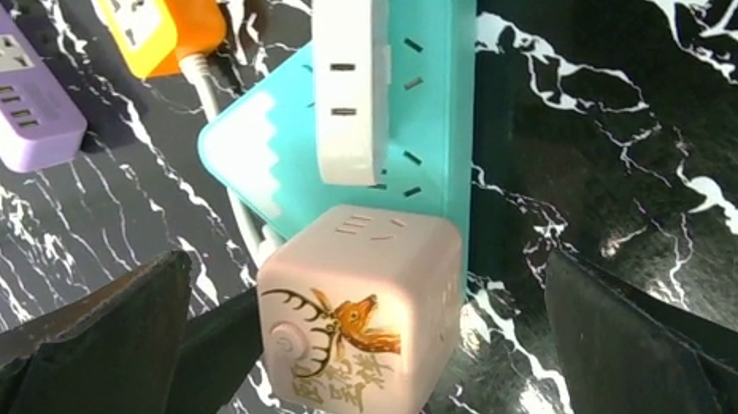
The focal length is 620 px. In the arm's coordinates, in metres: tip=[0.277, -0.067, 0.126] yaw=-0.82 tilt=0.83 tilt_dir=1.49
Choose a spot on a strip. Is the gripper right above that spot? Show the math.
Strip: pixel (430, 111)
Spot straight below the gripper: (546, 161)
Error right in the picture ≈ -0.028 m
Error up in the picture ≈ 0.022 m
Picture right, in the arm's axes = (cos(yaw), sin(yaw)) = (cos(-0.82), sin(-0.82)) = (0.682, -0.731)
Picture up, in the arm's axes = (-sin(yaw), cos(yaw)) = (0.731, 0.682)
Move = error right × picture right + error up × picture up = -0.028 × (0.682, -0.731) + 0.022 × (0.731, 0.682) = (-0.003, 0.035) m
New position = tip + move = (0.277, -0.067) + (-0.003, 0.035) = (0.274, -0.032) m
Distance to move = √((-0.003)² + 0.035²) = 0.035 m
Lined up (within 0.02 m)? 0.035 ≥ 0.02, so no
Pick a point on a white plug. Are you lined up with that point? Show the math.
White plug: pixel (348, 80)
Spot straight below the gripper: (546, 161)
Error right in the picture ≈ -0.026 m
Error up in the picture ≈ 0.038 m
Picture right, in the arm's axes = (cos(yaw), sin(yaw)) = (cos(-0.82), sin(-0.82)) = (0.682, -0.731)
Picture up, in the arm's axes = (-sin(yaw), cos(yaw)) = (0.731, 0.682)
Move = error right × picture right + error up × picture up = -0.026 × (0.682, -0.731) + 0.038 × (0.731, 0.682) = (0.010, 0.045) m
New position = tip + move = (0.277, -0.067) + (0.010, 0.045) = (0.287, -0.022) m
Distance to move = √(0.010² + 0.045²) = 0.046 m
Lined up (within 0.02 m)? 0.046 ≥ 0.02, so no
